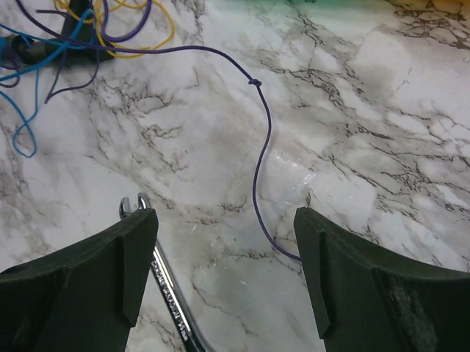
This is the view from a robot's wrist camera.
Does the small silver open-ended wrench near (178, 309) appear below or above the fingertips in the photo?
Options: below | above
below
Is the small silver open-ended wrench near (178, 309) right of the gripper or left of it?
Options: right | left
left
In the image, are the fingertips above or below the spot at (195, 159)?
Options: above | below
below
